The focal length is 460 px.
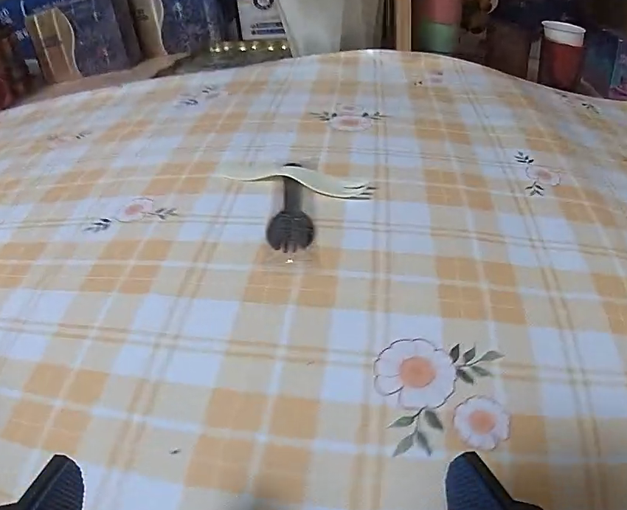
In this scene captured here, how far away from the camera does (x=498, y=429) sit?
176 millimetres

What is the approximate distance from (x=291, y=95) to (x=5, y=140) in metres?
0.37

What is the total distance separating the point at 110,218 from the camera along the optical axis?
0.31 m

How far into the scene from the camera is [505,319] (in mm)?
224

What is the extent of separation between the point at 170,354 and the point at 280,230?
107 mm

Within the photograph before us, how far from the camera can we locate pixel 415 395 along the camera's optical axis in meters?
0.19

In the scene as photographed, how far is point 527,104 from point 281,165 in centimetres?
31.0

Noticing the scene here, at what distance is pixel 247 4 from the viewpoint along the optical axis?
0.76 m

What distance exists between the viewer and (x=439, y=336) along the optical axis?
0.22 m

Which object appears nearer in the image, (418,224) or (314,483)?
(314,483)

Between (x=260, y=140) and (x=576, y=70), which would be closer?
(x=260, y=140)

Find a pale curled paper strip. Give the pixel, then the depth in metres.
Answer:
[310, 178], 0.331 metres

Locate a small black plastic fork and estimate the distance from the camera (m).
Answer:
[289,215], 0.295 m

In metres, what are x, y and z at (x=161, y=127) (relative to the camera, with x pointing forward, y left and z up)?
(0.428, 0.148, 0.133)

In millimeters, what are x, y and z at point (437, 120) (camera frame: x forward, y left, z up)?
(414, -120, 131)

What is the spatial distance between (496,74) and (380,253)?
0.41 m

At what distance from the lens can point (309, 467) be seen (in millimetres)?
167

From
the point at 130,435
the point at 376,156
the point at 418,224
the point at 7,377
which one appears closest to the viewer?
the point at 130,435

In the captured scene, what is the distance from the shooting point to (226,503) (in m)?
0.15
